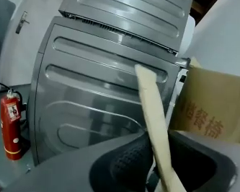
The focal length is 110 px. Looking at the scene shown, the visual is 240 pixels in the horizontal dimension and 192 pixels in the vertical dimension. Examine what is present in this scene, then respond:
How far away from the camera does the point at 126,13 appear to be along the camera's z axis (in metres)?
0.309

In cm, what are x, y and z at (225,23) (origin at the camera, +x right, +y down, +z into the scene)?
(123.6, -89.7, 72.6)

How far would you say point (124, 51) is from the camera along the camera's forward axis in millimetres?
336

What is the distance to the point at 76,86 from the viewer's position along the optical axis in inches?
14.42

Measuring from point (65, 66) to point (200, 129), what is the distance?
571 mm

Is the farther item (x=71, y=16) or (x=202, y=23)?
(x=202, y=23)

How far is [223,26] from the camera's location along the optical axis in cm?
76.4

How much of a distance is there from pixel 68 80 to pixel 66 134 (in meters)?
0.193

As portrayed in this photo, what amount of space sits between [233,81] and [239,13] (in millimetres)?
1239

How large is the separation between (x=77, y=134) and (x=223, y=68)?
1.338m

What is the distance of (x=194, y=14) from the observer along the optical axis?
3.532 feet

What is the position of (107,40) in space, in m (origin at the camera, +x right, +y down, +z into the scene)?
(-0.049, -0.172, 0.330)

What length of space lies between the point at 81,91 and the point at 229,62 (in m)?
1.281

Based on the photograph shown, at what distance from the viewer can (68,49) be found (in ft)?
1.124

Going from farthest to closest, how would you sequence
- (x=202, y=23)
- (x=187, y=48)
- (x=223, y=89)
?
(x=202, y=23) → (x=187, y=48) → (x=223, y=89)

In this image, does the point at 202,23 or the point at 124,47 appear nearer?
the point at 124,47

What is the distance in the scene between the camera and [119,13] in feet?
1.018

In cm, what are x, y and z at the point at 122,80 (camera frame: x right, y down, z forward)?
(0.6, -5.0, 35.8)

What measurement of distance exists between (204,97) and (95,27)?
0.519 metres

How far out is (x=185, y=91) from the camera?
0.558 metres

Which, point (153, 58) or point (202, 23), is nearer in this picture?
point (153, 58)

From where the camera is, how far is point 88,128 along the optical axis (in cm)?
40.0

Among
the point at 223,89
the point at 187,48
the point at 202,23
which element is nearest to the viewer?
the point at 223,89
